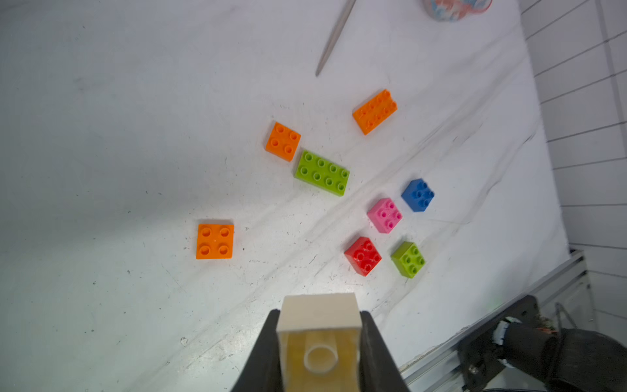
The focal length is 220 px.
lens-to-cream brick seen at (318, 340) distance	8 centimetres
camera proximity pixel (218, 351) vs pixel (566, 142)	pixel (218, 351)
pixel (100, 254) camera distance	19 centimetres
depth reading for pixel (323, 95)	28 centimetres
pixel (568, 311)/pixel (73, 62) closer to camera	pixel (73, 62)
